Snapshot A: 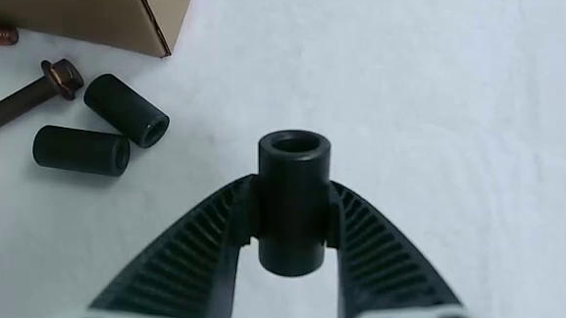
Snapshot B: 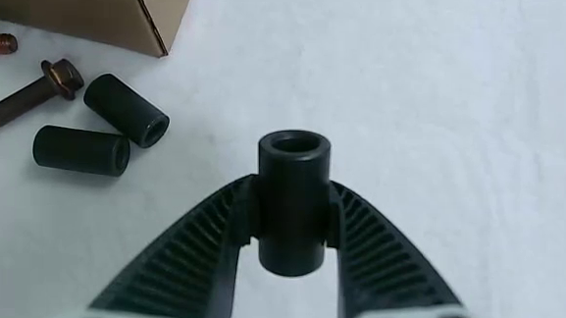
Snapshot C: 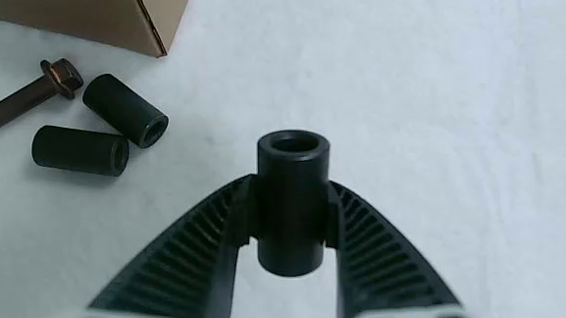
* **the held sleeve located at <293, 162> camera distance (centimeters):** 12
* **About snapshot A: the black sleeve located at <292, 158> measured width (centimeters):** 2
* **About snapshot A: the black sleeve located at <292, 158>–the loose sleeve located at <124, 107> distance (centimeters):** 11
